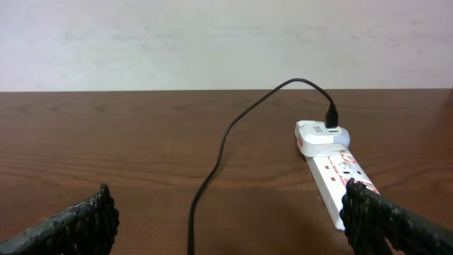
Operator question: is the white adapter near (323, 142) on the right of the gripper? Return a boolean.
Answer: True
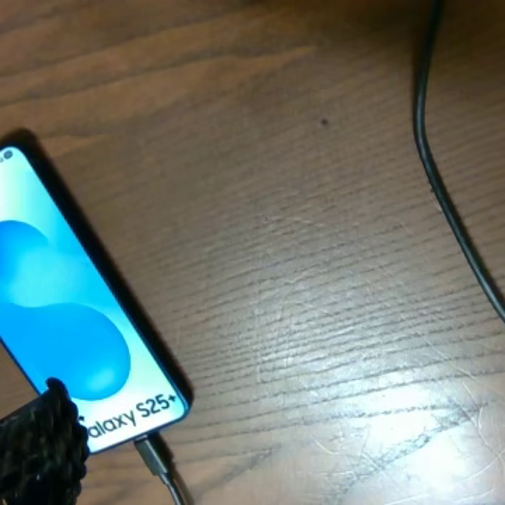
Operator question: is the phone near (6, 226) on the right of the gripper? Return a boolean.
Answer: False
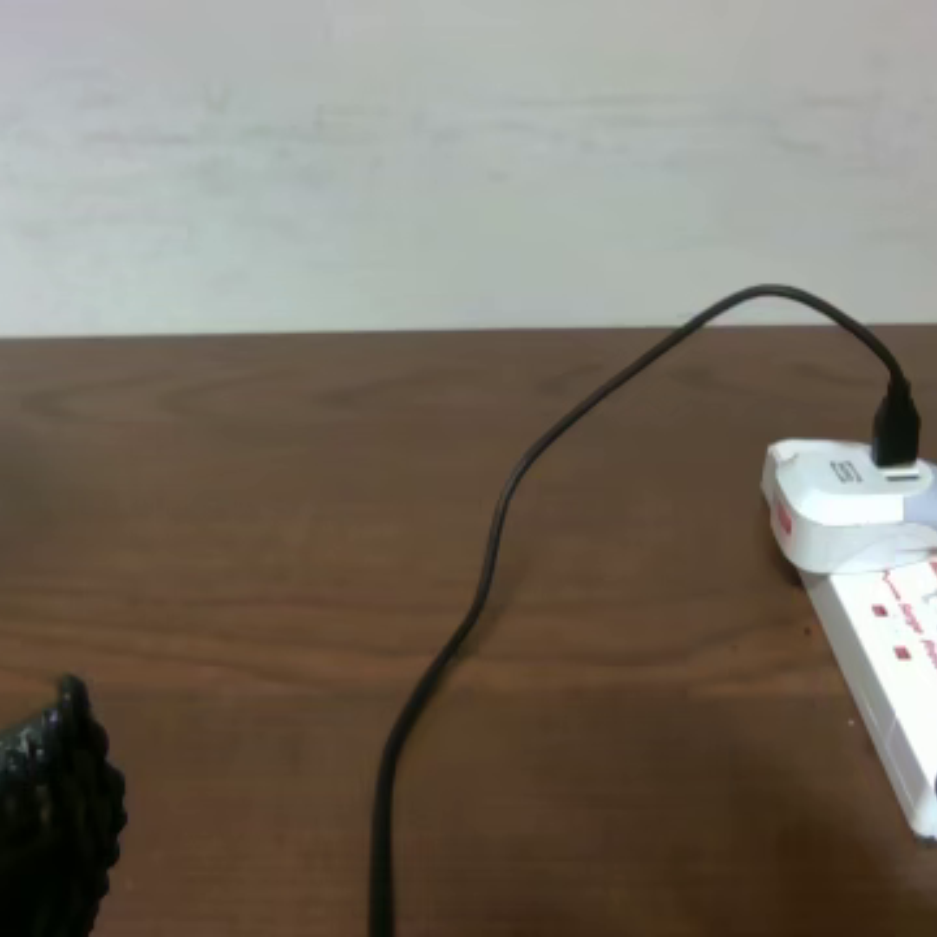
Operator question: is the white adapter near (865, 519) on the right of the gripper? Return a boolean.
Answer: True
